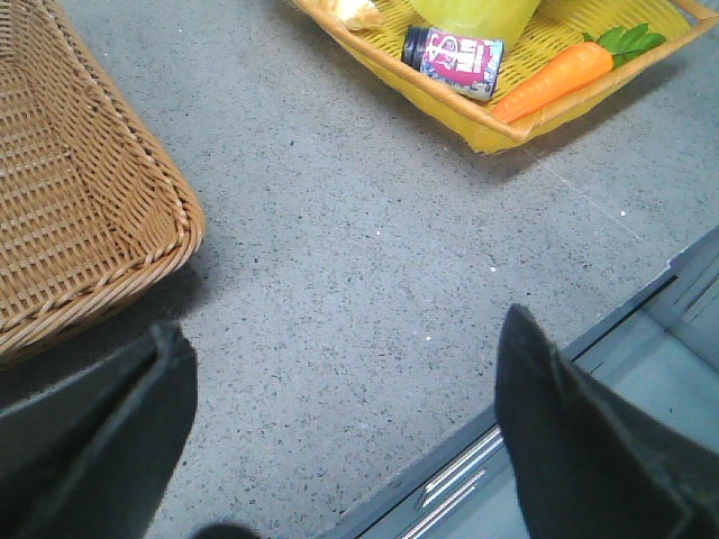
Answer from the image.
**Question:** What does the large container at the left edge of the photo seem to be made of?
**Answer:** Woven wicker or rattan

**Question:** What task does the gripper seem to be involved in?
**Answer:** Probably moving items between containers

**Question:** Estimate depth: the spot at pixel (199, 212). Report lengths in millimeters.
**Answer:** Roughly 291 millimetres

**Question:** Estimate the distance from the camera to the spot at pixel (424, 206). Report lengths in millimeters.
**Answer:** Roughly 396 millimetres

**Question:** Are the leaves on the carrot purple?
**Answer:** No, they are green.

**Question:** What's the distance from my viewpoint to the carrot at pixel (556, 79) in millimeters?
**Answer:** Roughly 436 millimetres

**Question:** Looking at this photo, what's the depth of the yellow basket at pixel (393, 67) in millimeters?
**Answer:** Roughly 396 millimetres

